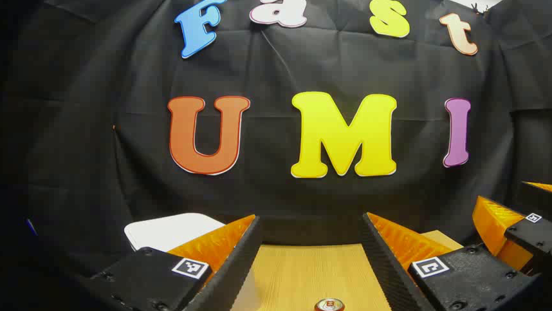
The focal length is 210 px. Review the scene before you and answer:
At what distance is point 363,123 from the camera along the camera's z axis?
22.30 inches

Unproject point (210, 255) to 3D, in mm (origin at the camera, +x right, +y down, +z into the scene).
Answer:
(-38, 61, 95)

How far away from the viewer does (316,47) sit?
597 millimetres

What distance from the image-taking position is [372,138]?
1.852 feet

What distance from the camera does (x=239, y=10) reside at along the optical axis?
2.069 feet

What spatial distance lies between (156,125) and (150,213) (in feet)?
1.325

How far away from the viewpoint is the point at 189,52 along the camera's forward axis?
0.659m

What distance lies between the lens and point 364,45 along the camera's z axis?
0.577m

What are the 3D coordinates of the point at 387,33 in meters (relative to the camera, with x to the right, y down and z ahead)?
(0.405, -0.525, 0.563)

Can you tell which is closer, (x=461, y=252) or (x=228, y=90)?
(x=461, y=252)

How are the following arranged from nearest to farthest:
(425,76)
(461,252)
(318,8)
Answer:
(461,252) < (425,76) < (318,8)

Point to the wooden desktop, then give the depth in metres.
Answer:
(291, 282), 0.499 metres

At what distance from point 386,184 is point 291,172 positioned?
0.303 meters

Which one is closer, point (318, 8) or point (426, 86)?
point (426, 86)

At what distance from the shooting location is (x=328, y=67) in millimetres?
589

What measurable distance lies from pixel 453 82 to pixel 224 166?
87.0 centimetres

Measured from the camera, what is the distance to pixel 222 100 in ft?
2.081

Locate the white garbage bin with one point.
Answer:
[172,230]

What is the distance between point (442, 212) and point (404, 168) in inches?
12.10
